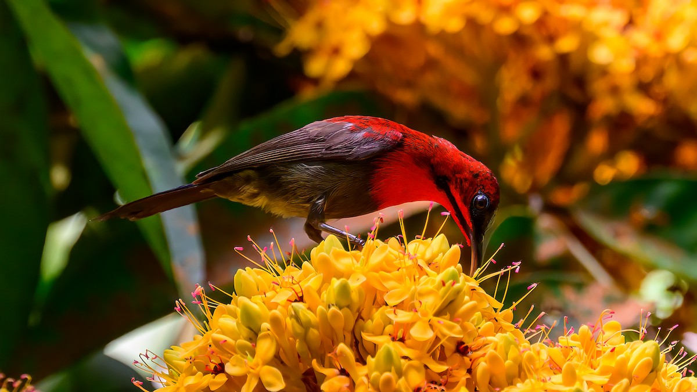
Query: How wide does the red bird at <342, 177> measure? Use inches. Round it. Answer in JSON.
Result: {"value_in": 1}
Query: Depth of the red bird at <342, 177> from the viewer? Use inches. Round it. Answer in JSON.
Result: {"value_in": 11}
